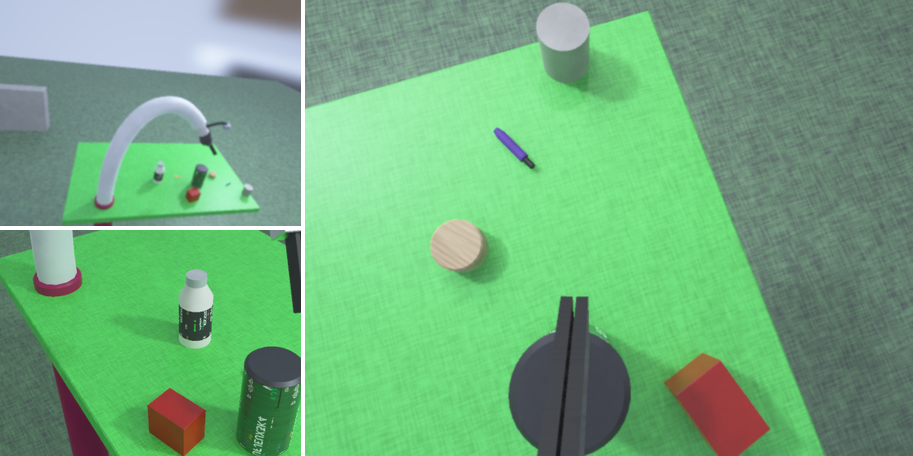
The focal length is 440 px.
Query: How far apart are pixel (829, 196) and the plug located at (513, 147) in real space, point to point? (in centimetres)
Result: 93
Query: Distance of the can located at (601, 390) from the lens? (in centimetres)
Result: 23
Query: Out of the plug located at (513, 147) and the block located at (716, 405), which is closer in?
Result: block
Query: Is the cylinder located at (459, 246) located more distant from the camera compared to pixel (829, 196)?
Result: no
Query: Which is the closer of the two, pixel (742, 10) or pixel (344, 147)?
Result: pixel (344, 147)
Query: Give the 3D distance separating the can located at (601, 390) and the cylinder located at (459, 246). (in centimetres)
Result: 17
